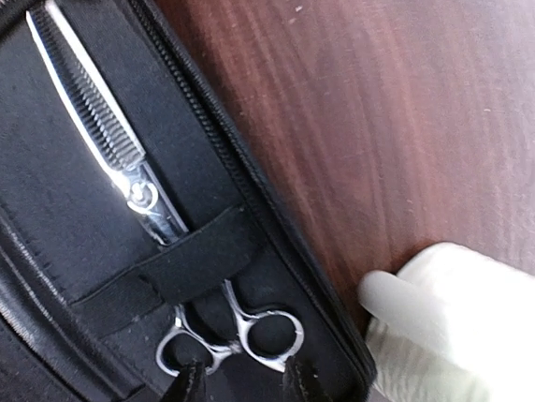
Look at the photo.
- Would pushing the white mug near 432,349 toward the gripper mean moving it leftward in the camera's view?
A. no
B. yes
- B
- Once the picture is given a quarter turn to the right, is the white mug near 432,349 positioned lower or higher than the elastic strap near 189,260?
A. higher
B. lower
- B
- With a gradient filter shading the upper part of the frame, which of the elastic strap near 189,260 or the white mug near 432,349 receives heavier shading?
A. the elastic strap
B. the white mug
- A
